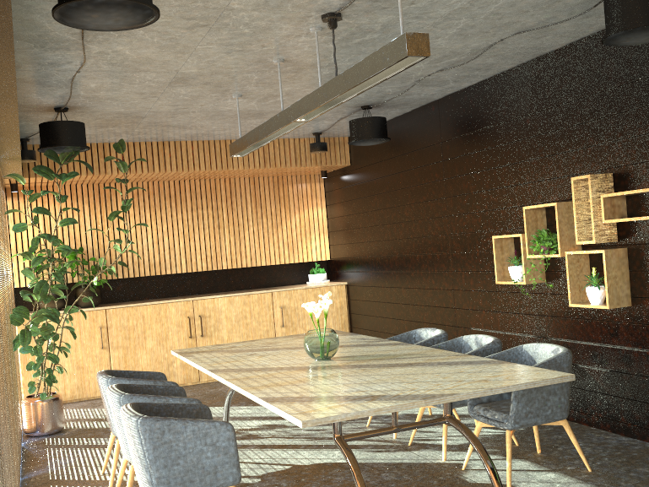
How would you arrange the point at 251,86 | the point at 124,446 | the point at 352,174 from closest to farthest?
the point at 124,446 → the point at 251,86 → the point at 352,174

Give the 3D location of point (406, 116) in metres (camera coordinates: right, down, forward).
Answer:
(1.05, -1.64, 9.67)

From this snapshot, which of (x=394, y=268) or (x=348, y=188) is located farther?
(x=348, y=188)

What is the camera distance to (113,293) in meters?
11.3

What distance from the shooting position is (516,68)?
295 inches

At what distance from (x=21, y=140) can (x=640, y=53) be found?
7059 mm

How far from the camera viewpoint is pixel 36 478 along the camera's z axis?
665 cm

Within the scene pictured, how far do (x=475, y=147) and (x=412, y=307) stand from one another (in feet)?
8.41

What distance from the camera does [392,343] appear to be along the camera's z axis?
6.78 meters

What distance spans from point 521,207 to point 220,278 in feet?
19.0

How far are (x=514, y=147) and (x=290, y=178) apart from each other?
17.2 feet

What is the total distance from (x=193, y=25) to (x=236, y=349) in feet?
10.6

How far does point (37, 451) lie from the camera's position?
7624 mm

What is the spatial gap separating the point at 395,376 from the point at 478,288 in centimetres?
358

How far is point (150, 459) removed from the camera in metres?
4.44

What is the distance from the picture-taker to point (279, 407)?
4.38m

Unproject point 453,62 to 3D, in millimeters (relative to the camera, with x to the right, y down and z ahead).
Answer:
(1228, -1717, 7156)

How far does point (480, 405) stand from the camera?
5.82 meters

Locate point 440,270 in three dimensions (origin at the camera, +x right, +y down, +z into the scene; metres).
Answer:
(1.42, 0.33, 9.14)

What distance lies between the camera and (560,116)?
6937 millimetres

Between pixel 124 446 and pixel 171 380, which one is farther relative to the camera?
pixel 171 380

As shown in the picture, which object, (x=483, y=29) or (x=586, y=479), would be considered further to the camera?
(x=483, y=29)

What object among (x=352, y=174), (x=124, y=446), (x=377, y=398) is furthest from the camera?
(x=352, y=174)
